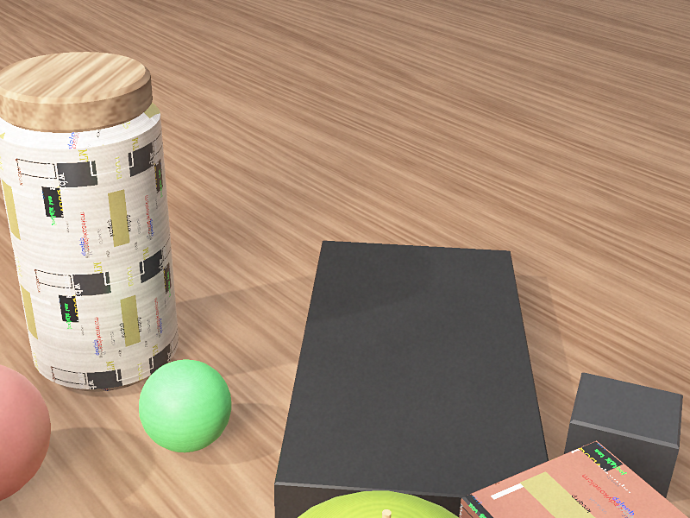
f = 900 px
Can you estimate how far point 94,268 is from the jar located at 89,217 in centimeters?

2.5

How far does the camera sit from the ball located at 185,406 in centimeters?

37.2

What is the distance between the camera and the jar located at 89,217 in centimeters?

37.9

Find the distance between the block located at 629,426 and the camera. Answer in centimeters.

37.1

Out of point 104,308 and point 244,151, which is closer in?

point 104,308

